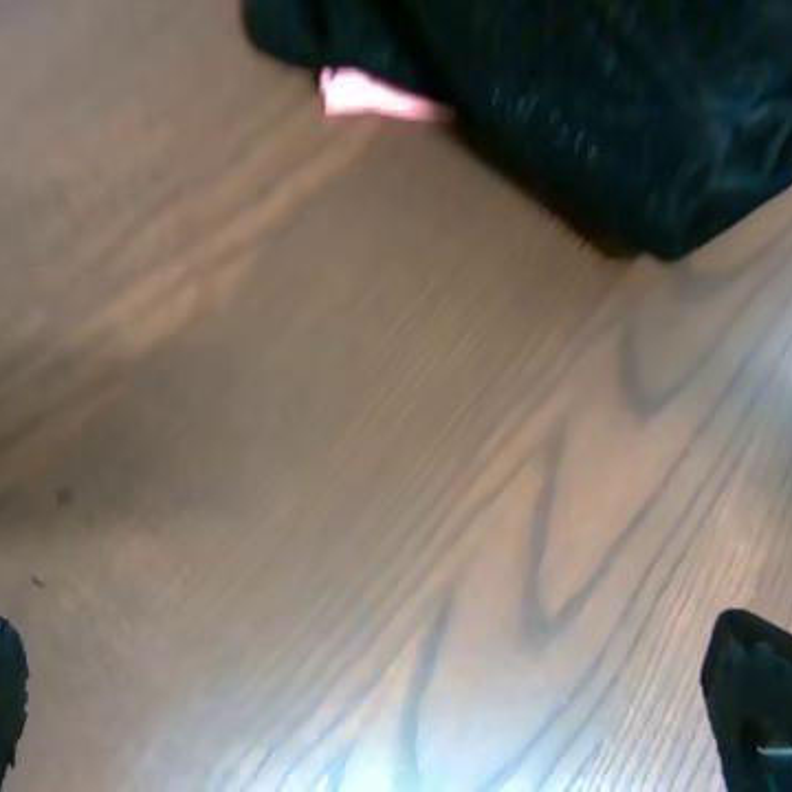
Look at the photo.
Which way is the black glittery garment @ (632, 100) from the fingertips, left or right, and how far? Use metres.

right by 0.148

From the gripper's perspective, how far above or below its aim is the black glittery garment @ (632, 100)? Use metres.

up by 0.048

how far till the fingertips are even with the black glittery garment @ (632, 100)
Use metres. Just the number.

0.335

